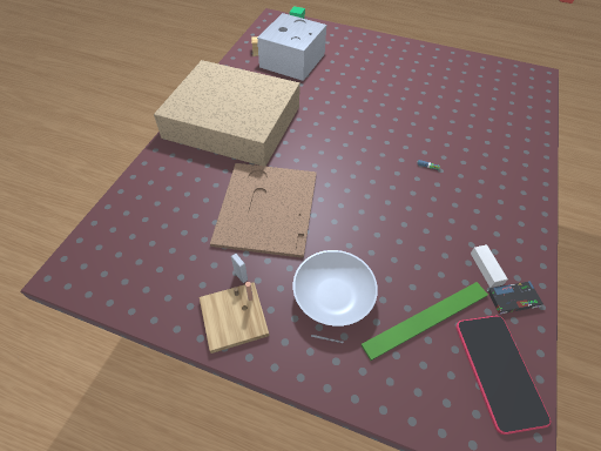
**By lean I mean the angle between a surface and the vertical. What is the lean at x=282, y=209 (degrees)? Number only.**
90

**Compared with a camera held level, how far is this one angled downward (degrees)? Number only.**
54

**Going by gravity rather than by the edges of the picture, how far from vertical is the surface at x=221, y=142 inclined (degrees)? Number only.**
0

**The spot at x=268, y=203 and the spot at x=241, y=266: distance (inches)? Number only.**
6.7

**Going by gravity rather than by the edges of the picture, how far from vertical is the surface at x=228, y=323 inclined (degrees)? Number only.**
90

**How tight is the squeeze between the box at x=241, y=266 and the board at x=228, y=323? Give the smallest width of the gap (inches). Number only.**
0.3

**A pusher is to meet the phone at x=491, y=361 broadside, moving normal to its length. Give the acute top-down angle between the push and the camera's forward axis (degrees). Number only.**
81

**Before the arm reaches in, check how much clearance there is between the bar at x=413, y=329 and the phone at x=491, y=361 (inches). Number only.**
0.5

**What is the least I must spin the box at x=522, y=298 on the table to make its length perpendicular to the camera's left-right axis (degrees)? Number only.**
78

